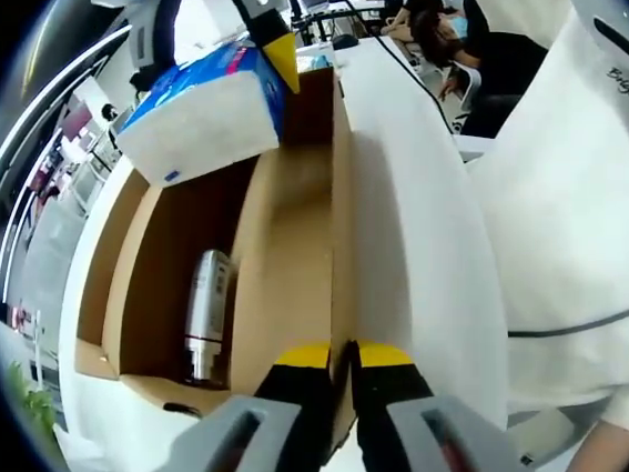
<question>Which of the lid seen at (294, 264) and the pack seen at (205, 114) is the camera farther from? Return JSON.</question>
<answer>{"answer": "lid"}</answer>
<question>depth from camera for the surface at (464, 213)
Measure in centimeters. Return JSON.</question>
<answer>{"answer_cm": 18.1}</answer>
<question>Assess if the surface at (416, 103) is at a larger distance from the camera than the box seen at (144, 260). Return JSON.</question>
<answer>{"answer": true}</answer>
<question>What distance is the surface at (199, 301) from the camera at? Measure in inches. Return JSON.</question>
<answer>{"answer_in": 7.4}</answer>
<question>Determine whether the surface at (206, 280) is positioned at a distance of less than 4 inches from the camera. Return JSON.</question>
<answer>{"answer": false}</answer>
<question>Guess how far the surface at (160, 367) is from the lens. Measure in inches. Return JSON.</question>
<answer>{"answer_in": 5.7}</answer>
